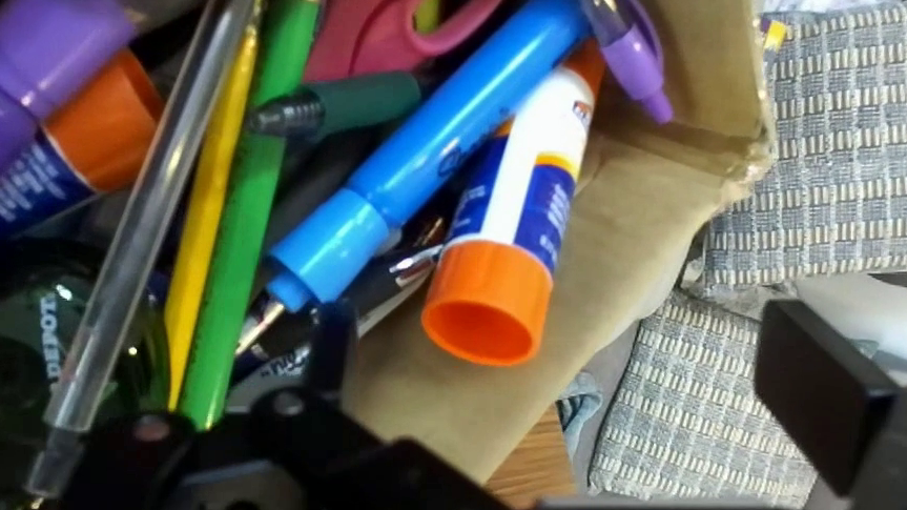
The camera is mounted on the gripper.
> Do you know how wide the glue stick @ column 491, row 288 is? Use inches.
1.0 inches, roughly.
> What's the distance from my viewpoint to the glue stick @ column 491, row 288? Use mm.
It's roughly 159 millimeters from the lens.
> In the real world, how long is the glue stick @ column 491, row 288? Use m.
0.073 meters.
